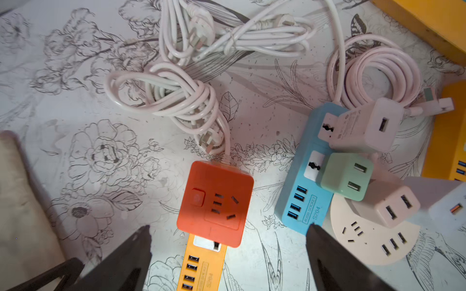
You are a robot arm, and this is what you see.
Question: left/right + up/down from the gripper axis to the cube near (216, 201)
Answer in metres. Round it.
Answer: Move 0.01 metres left and 0.02 metres down.

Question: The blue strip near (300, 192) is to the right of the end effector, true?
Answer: Yes

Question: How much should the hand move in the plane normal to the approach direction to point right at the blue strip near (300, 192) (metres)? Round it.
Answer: You'd move 0.09 metres right and 0.06 metres down.

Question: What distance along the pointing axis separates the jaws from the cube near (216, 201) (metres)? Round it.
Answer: I'd say 0.05 metres.

